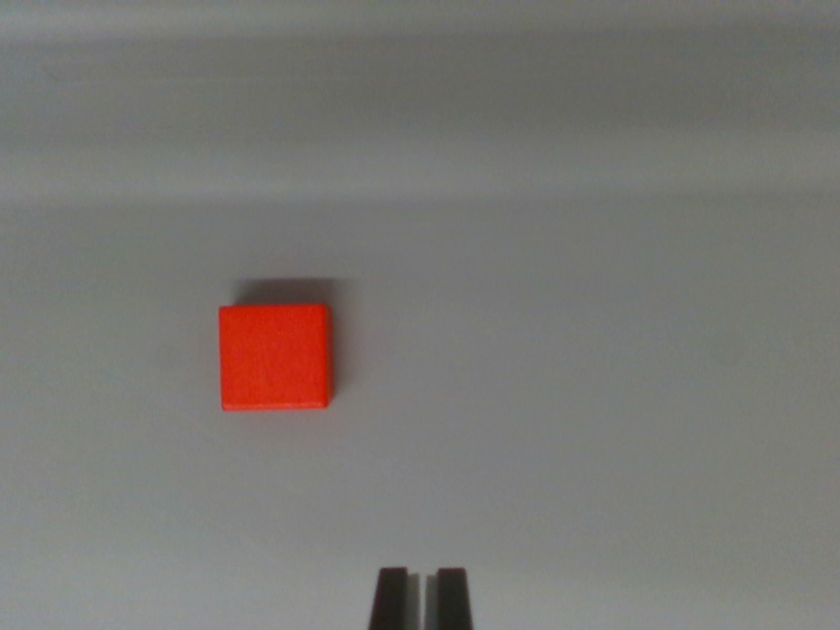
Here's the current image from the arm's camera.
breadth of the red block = 1.8 inches
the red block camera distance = 13.4 inches
